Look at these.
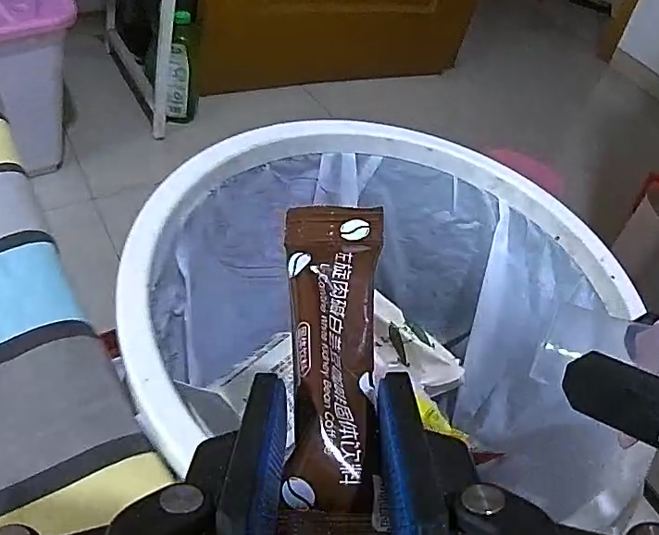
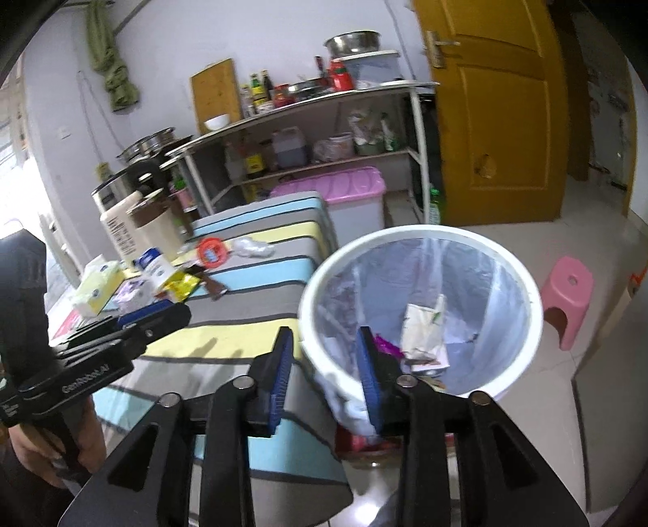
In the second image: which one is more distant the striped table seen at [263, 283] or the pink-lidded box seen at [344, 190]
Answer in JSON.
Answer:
{"value": "pink-lidded box"}
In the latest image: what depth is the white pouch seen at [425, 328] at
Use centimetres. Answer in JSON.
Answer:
{"value_cm": 30.0}
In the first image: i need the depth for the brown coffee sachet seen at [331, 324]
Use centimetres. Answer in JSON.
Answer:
{"value_cm": 12.9}
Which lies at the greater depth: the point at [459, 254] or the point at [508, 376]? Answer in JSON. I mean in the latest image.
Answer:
{"value": "point at [459, 254]"}
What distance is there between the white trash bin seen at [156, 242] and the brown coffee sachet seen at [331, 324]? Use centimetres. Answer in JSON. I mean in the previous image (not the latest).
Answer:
{"value_cm": 11.8}
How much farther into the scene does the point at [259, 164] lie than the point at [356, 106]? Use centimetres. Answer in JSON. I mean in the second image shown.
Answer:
{"value_cm": 30.3}
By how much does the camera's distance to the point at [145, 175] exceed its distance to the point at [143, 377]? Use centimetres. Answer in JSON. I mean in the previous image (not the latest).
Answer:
{"value_cm": 83.8}
